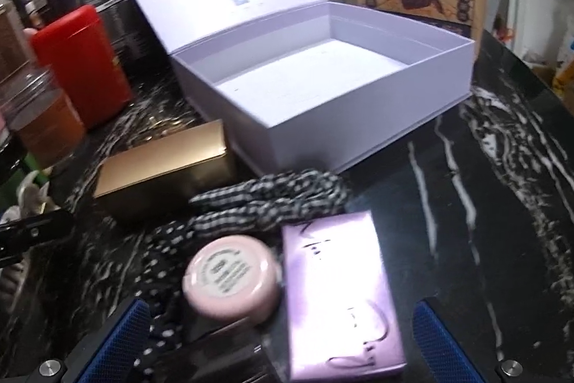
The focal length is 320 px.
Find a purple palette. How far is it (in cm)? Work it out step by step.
Location: (340, 296)
Edges: (286, 308), (390, 290)
Size in pixels = sqrt((390 - 286)^2 + (308 - 290)^2) = 106 px
Real size ≈ 4.9 cm
Depth = focal length * real size / size in pixels = 320 * 4.9 / 106 = 14.8 cm
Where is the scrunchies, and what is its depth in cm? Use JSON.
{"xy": [272, 192], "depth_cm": 18.2}
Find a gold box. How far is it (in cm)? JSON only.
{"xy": [168, 171], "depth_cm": 19.7}
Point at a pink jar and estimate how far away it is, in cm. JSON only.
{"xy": [230, 281], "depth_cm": 15.2}
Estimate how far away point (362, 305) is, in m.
0.137
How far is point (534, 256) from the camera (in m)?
0.146
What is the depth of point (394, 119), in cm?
21.8
